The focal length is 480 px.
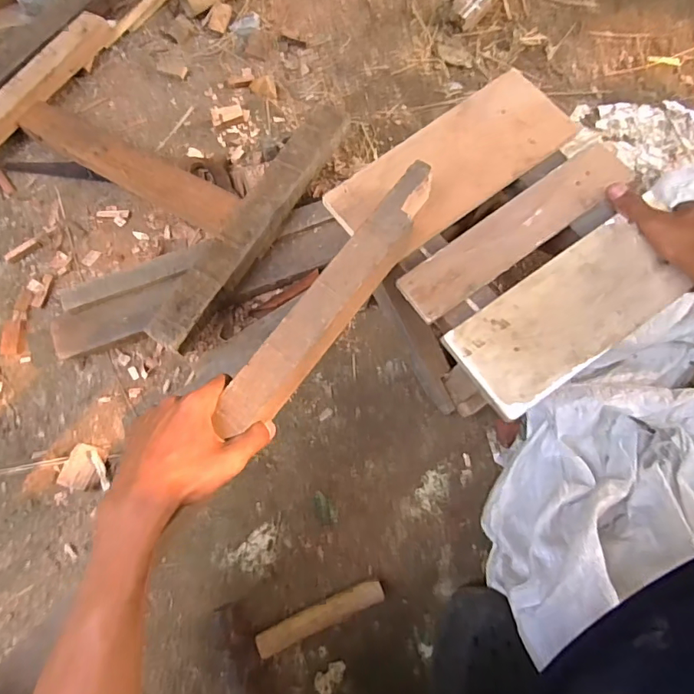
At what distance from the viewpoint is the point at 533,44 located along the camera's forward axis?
3.133 ft

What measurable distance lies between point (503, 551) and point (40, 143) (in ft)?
3.187

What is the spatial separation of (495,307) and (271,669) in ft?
1.747

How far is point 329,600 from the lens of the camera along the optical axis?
0.645m

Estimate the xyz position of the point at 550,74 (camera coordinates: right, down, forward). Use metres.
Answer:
(0.396, -0.544, 0.952)

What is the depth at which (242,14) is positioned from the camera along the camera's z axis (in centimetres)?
89.8

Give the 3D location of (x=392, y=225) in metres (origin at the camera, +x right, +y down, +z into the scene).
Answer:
(0.040, -0.117, 0.449)

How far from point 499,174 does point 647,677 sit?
0.440m

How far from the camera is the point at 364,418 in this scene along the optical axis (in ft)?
2.379

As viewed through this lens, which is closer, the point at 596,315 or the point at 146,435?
the point at 146,435

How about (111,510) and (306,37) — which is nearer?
(111,510)

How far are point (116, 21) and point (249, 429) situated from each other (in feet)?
3.006

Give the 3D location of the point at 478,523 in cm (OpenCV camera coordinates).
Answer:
(17.4, 23.8, 70.3)

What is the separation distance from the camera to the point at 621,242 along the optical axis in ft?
1.682

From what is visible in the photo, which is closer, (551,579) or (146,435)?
(146,435)

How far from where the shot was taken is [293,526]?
26.81 inches

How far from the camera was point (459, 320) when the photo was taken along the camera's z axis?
0.513 metres

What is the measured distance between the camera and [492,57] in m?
0.939

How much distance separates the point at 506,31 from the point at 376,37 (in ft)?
0.870

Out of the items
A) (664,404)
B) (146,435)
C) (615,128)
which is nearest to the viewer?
(146,435)

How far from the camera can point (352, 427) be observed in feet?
2.365

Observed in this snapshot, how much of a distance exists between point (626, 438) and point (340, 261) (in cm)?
48.4

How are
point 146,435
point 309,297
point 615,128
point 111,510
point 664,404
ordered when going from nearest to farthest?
point 111,510, point 146,435, point 309,297, point 664,404, point 615,128
